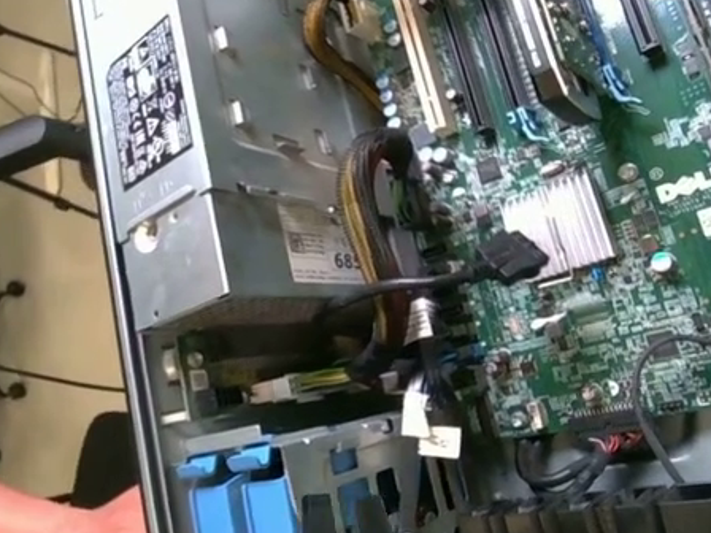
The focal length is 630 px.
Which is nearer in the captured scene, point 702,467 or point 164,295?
point 164,295

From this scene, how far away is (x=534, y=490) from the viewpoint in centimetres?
30.8

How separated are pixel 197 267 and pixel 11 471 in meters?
2.71

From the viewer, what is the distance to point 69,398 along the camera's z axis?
2.23m

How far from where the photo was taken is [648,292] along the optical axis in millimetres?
293

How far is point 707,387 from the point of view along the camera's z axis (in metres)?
0.28

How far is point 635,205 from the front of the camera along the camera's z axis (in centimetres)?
29.8

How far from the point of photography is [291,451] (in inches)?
9.24

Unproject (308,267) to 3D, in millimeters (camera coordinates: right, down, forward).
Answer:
(-22, 0, 286)

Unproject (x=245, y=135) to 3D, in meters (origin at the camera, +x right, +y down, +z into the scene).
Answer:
(-0.049, -0.058, 0.275)

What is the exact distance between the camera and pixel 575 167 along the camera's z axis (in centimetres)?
30.8

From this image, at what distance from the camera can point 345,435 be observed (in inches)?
10.42

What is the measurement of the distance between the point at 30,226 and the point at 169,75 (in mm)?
2552

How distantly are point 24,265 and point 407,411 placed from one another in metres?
2.61

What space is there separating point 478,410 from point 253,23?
227 millimetres

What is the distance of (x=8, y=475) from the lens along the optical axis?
2.45 metres

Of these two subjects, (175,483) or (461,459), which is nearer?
(175,483)

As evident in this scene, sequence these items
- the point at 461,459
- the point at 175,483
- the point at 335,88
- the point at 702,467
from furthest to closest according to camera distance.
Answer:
the point at 335,88 → the point at 461,459 → the point at 702,467 → the point at 175,483

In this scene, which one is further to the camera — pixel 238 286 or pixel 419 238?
pixel 419 238

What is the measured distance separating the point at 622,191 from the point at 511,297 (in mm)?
72

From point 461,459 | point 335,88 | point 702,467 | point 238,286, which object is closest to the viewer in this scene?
point 238,286

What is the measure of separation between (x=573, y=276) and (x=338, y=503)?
0.15 metres

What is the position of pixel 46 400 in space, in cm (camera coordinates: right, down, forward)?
(-120.7, 52.5, 232.0)
